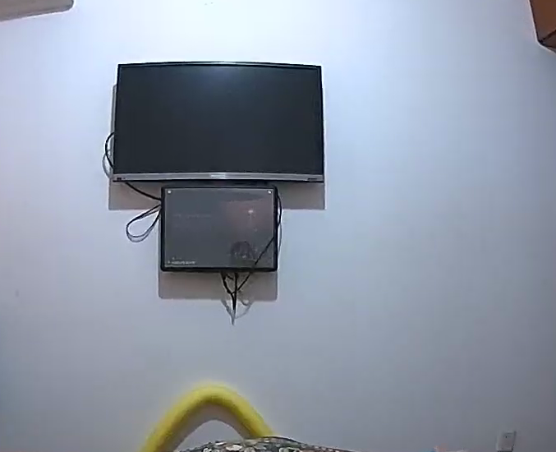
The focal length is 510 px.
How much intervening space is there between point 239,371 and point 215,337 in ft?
0.49

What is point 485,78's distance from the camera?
198.7 centimetres

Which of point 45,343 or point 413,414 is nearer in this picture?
point 45,343

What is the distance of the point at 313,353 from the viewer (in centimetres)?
178.4

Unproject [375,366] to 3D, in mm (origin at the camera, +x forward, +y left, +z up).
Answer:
(1814, -372, -516)

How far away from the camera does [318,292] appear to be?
1804 millimetres

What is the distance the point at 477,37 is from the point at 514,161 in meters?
0.57

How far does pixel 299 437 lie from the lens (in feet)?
5.75

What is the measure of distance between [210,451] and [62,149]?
1.25 m

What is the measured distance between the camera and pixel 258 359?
1754 millimetres

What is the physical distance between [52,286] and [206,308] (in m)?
0.56

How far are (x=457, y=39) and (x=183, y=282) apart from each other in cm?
152.1

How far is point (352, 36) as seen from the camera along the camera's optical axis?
1.91 m

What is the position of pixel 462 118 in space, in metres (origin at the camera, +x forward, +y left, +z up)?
(1.949, -0.750, 0.464)

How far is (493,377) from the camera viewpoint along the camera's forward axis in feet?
6.19

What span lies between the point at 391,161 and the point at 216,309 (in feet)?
2.81

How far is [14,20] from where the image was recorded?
1740 millimetres

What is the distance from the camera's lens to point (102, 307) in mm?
1691

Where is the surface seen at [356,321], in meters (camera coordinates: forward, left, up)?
(1.815, -0.289, -0.344)

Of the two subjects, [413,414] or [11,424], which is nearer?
[11,424]
